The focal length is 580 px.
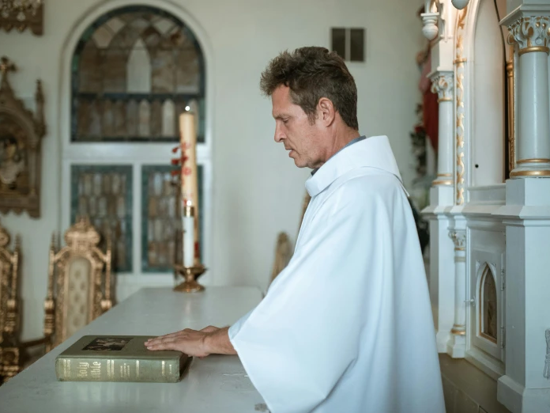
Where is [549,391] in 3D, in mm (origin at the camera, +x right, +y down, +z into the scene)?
(1274, 856, 2698)

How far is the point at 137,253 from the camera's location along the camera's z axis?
18.8 ft

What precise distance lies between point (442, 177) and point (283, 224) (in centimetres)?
194

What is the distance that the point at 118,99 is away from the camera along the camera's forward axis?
19.0 feet

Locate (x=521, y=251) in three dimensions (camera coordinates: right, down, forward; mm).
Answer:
(1153, 208, 2716)

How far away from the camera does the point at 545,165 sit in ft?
8.85

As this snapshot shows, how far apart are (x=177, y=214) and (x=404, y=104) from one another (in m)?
2.46

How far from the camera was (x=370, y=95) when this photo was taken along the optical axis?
5.63 m

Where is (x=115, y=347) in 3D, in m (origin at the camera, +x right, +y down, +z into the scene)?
(-0.45, 0.40, 1.63)

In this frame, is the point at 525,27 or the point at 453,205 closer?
the point at 525,27

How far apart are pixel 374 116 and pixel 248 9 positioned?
159 cm

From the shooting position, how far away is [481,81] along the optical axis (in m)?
3.80

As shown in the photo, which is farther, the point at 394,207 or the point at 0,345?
the point at 0,345

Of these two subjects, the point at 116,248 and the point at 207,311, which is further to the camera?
the point at 116,248

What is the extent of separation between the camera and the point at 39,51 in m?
5.56

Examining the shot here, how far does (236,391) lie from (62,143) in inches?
186

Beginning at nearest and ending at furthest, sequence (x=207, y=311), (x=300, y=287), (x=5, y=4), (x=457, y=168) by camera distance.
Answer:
(x=300, y=287) < (x=207, y=311) < (x=457, y=168) < (x=5, y=4)

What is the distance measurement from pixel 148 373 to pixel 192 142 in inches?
77.2

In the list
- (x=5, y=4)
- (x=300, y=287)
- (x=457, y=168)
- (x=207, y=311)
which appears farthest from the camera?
(x=5, y=4)

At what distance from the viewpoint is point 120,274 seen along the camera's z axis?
568 centimetres

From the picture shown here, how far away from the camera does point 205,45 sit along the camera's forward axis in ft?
18.7

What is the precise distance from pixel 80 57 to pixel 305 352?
5142mm

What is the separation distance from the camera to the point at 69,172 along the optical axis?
567 centimetres
